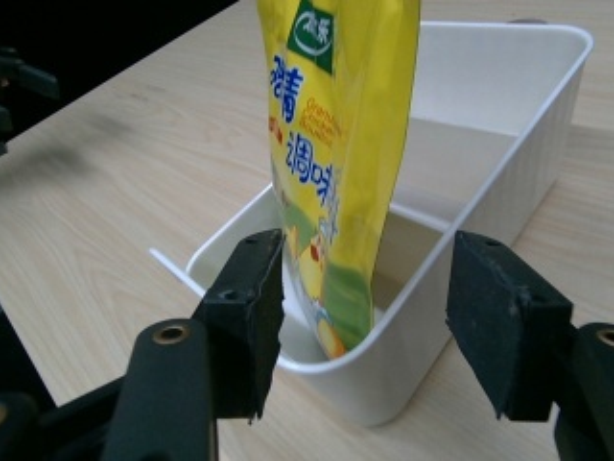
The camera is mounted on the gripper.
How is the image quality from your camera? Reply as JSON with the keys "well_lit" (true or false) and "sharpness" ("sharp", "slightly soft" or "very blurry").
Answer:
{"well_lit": true, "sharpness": "slightly soft"}
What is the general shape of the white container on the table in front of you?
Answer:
Long rectangle with rounded corners
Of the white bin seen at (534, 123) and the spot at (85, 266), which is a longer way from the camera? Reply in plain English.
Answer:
Farther: the spot at (85, 266)
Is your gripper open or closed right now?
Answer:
Open
